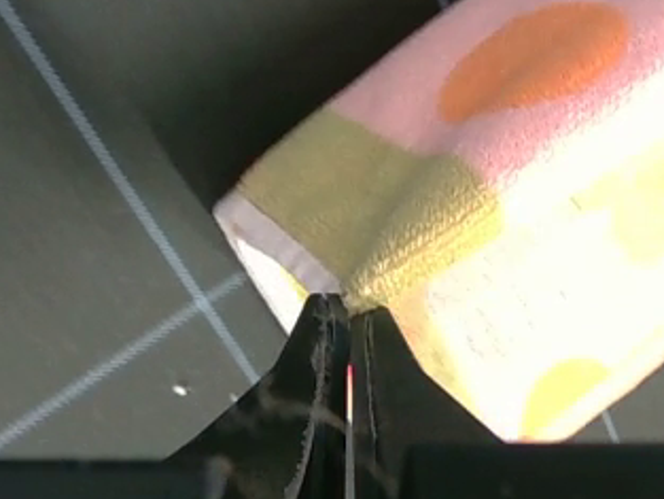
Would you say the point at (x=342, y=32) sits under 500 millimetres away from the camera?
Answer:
yes
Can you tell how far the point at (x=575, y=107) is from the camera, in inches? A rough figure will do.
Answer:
It's roughly 6 inches from the lens.
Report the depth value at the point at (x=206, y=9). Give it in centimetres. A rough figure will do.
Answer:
Somewhere near 21 centimetres.
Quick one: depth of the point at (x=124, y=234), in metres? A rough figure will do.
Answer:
Roughly 0.22 metres.
